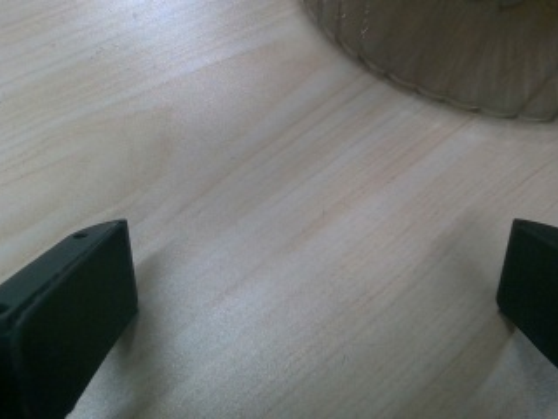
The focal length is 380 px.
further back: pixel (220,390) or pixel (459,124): Pixel (459,124).
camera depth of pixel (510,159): 4.7 inches.
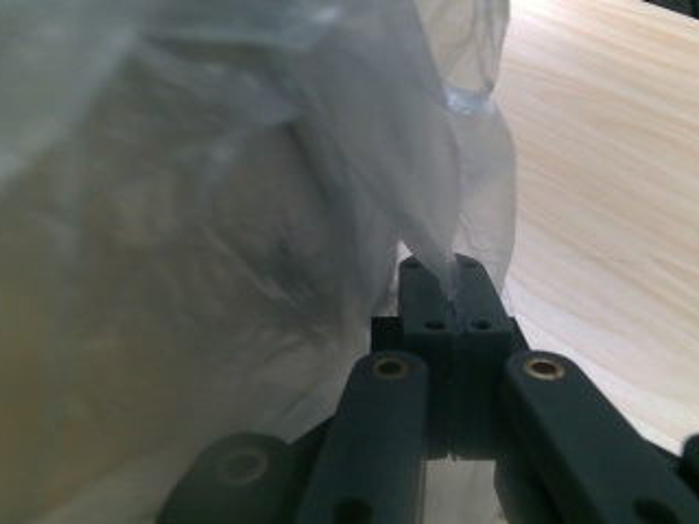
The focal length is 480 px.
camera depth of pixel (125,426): 9.3 inches.
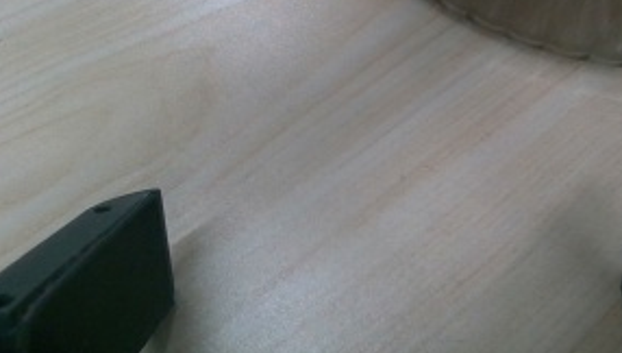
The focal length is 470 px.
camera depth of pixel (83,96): 5.0 inches.
